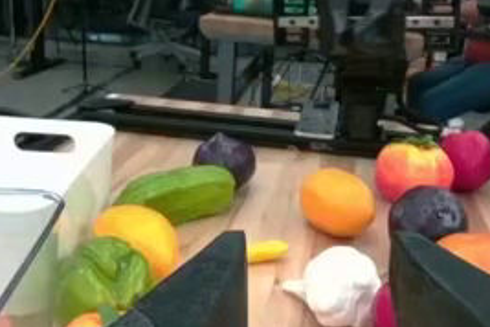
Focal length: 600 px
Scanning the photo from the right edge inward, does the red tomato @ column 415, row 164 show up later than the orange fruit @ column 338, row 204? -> No
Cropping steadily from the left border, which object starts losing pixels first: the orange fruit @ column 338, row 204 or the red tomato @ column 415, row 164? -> The orange fruit
